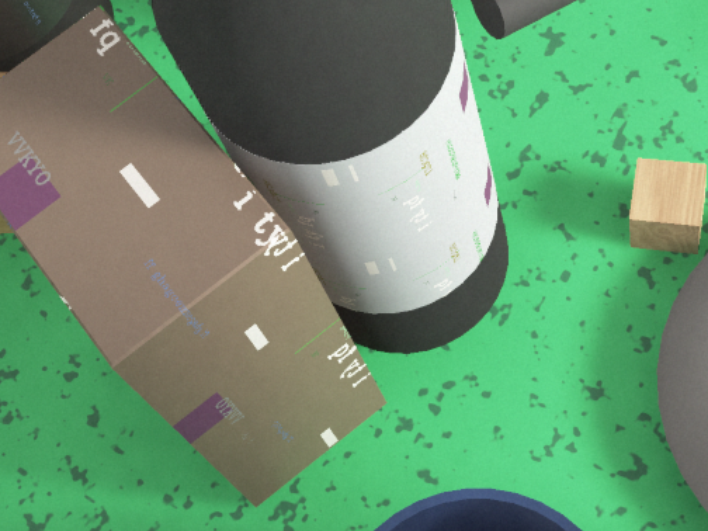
The estimated distance from the block seen at (667, 205) to the box seen at (166, 256) is 20 cm.
As the crow flies, the point at (148, 454) to the point at (194, 106) is 15 cm.
Relative to the camera, the block seen at (667, 205) sits at a depth of 50 cm.
The picture puts the box seen at (166, 256) at a depth of 39 cm.
Looking through the camera, the point at (271, 261) is about 39 cm away.
The point at (149, 377) is at a depth of 39 cm.
In the comparison between the point at (438, 69) and the point at (148, 454), the closer to the camera is the point at (438, 69).
